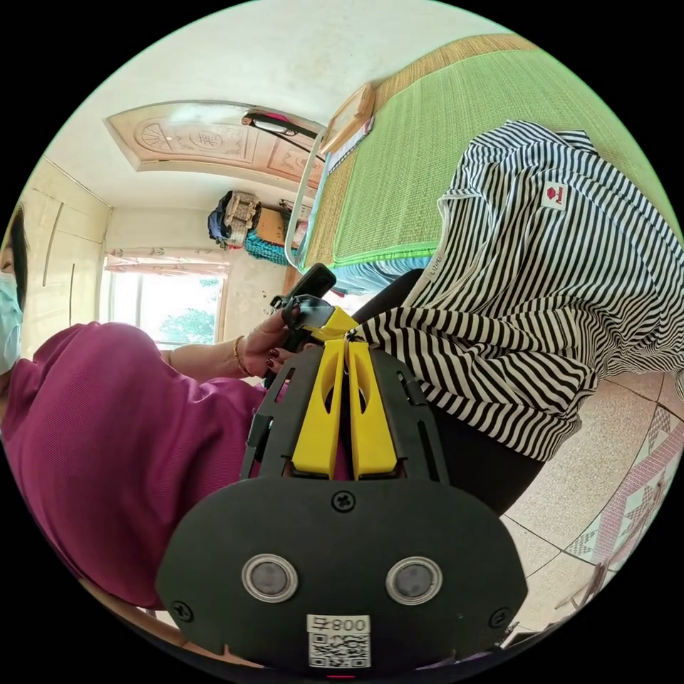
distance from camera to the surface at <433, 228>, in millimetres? About 272 mm
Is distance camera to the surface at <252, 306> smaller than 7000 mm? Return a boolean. True
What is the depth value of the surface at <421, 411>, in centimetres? About 7.5 cm
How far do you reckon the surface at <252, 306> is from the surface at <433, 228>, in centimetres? About 289.5 cm
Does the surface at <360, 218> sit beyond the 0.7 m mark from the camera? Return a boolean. False
